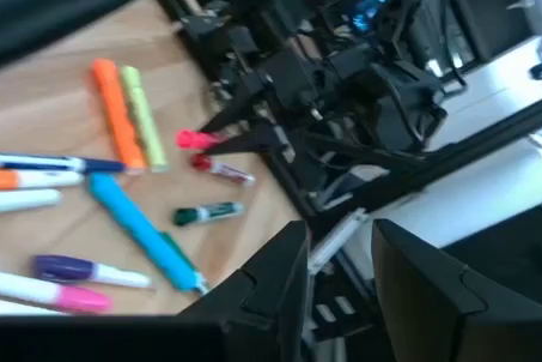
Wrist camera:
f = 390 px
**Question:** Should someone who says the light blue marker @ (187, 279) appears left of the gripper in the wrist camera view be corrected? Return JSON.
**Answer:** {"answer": "no"}

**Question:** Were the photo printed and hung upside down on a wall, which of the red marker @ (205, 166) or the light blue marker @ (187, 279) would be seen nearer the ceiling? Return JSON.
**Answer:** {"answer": "the light blue marker"}

